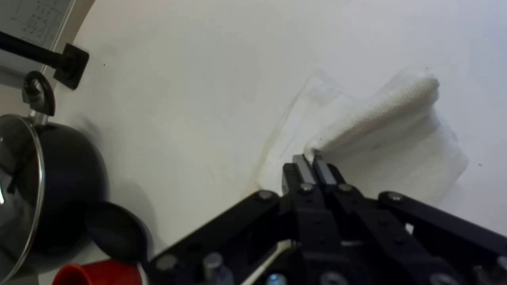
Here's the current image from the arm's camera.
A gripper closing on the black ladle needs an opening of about 2.6 inches.
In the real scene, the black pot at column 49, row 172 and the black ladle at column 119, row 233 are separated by 4.8 inches, point to point.
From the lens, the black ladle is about 15.9 inches away.
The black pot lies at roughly 15.2 inches from the camera.
